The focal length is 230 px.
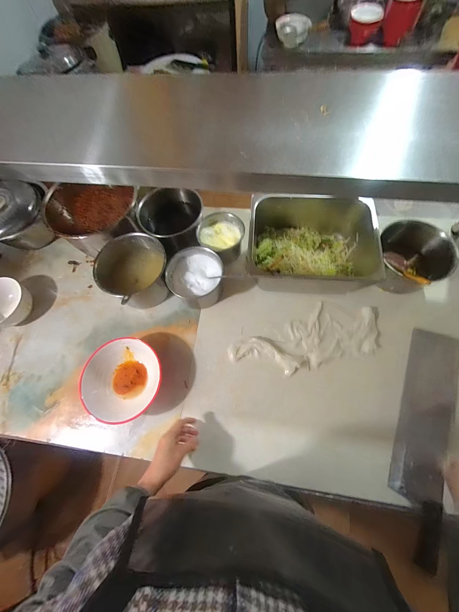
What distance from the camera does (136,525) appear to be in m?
0.25

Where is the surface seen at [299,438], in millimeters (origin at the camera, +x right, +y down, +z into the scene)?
(167, 317, 557)

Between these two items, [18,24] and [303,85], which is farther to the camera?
[303,85]

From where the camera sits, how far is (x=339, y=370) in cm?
60.5

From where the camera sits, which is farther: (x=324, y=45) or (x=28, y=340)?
(x=324, y=45)

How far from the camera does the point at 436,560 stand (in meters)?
0.45

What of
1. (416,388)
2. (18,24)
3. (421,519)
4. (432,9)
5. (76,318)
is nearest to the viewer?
(421,519)

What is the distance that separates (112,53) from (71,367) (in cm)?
169.6

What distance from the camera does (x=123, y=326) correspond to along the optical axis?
0.71 m

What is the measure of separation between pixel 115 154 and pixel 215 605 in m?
1.85

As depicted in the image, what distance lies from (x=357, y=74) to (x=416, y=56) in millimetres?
293

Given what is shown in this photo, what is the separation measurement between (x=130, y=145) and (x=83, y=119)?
273 millimetres

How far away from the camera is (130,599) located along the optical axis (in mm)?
185

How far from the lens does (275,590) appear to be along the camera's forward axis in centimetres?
19.8

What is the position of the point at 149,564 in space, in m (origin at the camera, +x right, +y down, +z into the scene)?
(-0.073, 0.234, 0.211)

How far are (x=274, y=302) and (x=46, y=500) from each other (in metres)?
1.56

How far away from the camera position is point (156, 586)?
0.20 meters

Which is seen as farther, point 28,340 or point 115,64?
point 115,64

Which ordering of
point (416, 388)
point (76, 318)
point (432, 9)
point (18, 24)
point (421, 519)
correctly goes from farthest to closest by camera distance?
point (432, 9) > point (18, 24) > point (76, 318) > point (416, 388) > point (421, 519)

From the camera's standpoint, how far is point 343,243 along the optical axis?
73.0cm

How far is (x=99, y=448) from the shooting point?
596 mm

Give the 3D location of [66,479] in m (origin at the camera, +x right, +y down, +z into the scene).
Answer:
(-0.886, 0.939, 1.265)

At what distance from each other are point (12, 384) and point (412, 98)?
7.409 feet
